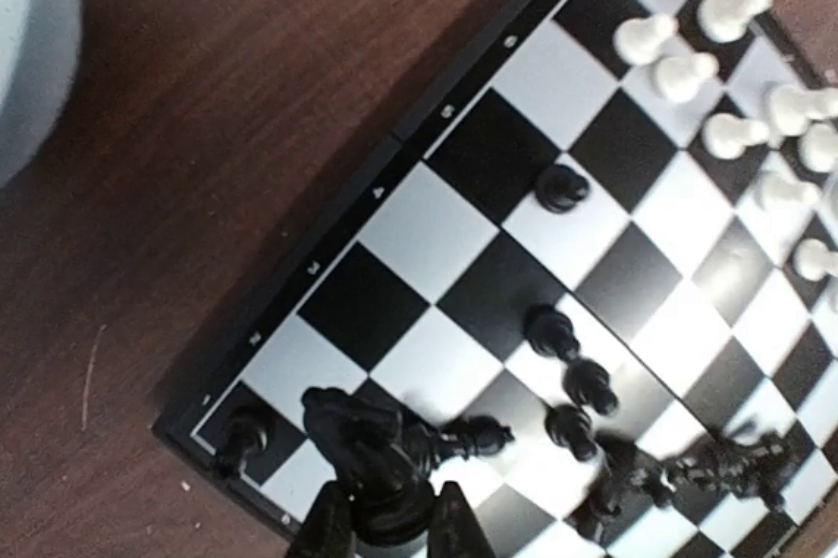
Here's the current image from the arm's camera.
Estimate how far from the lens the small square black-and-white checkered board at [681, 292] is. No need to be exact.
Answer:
15 cm
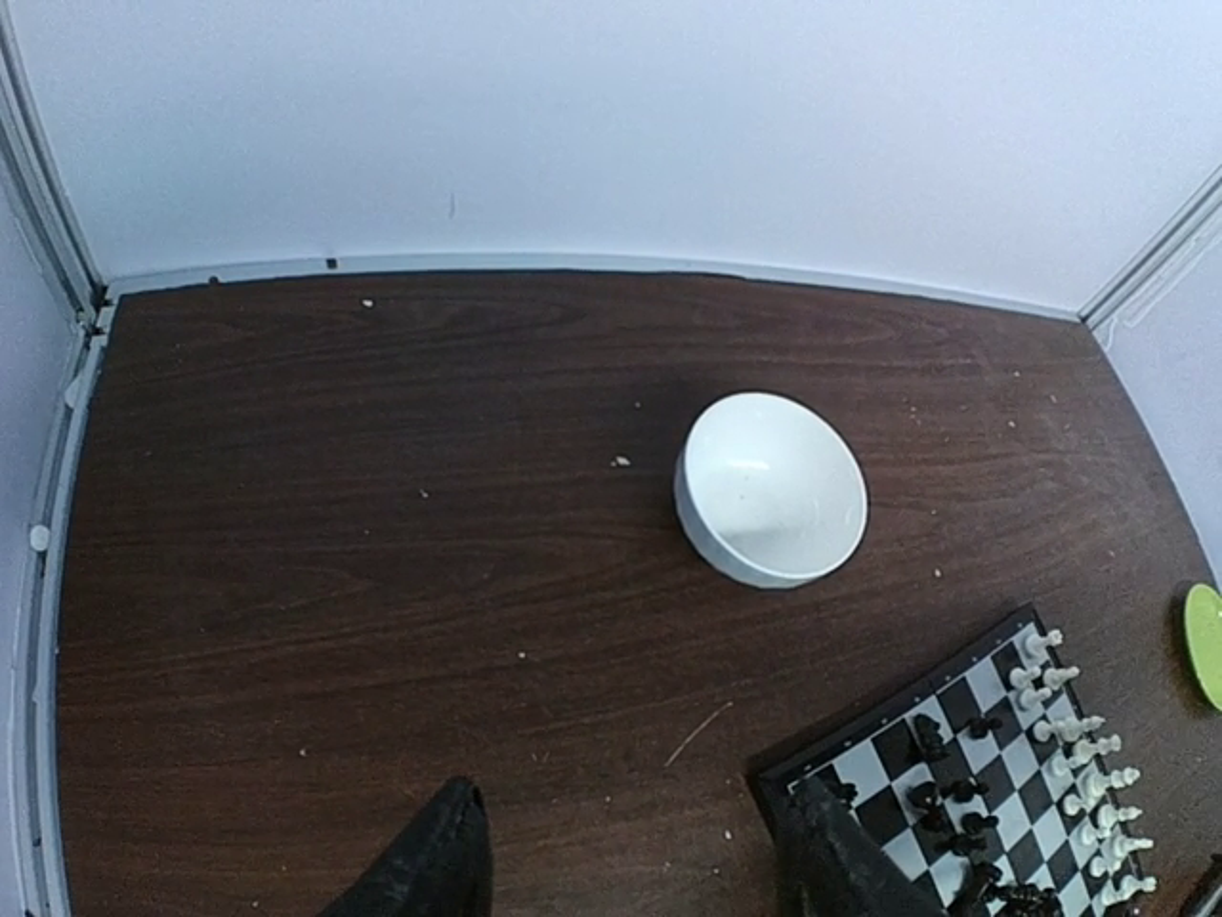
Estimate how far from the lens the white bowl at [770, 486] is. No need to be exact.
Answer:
41 cm
